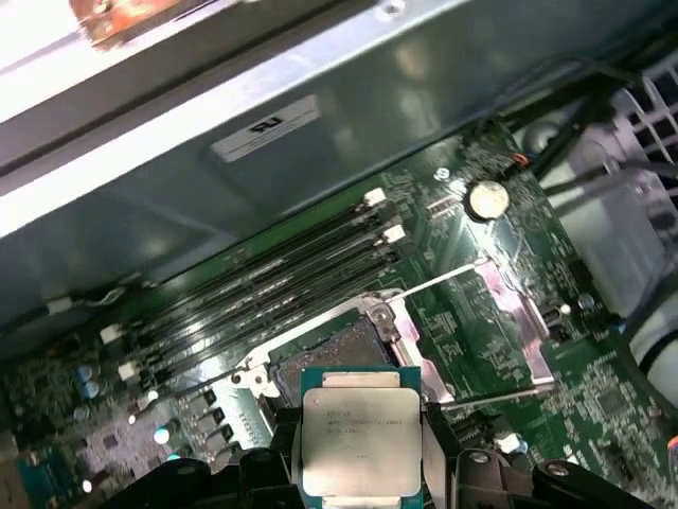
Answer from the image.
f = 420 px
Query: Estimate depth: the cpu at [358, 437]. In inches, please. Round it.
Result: 6 in
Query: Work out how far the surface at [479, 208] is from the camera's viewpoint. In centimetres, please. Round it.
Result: 22 cm
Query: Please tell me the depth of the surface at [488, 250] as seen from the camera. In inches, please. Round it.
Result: 9 in
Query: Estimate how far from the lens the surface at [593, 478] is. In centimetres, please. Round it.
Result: 10 cm
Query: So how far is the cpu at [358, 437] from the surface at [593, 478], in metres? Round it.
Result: 0.07 m
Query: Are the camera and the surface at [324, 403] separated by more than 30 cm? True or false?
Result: false
